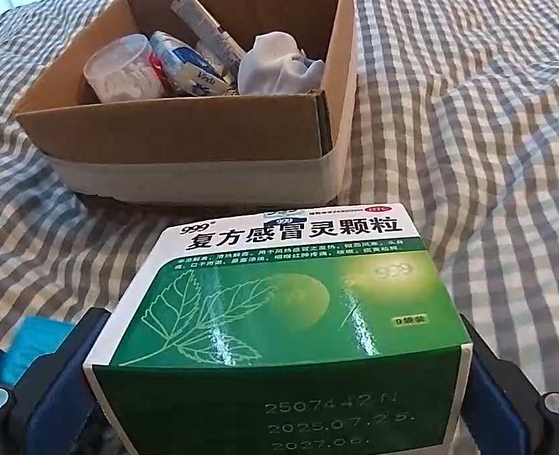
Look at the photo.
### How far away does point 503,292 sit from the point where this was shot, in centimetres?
Approx. 18.1 centimetres.

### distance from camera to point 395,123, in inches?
Approx. 12.2 inches.

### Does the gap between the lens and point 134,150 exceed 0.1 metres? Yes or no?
Yes.

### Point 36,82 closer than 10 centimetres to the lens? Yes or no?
No.

